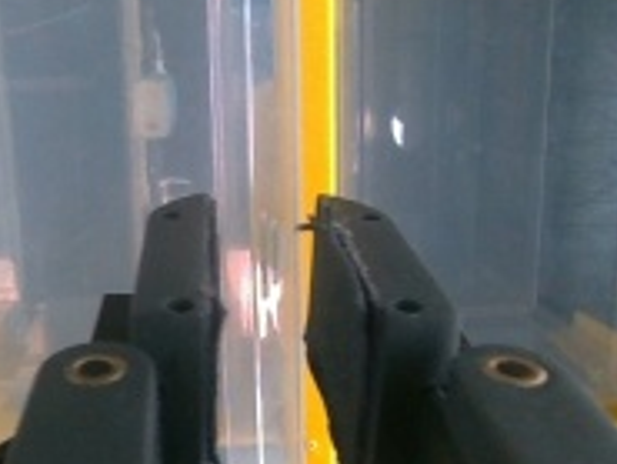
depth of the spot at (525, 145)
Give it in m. 0.233 metres
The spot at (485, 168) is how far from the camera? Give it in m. 0.235 metres
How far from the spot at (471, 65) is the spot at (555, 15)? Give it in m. 0.027 metres
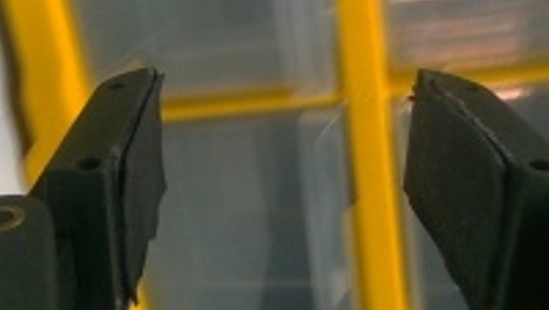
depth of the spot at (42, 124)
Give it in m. 0.186 metres
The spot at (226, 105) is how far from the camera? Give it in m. 0.187 metres
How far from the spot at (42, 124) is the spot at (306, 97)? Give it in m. 0.084 metres
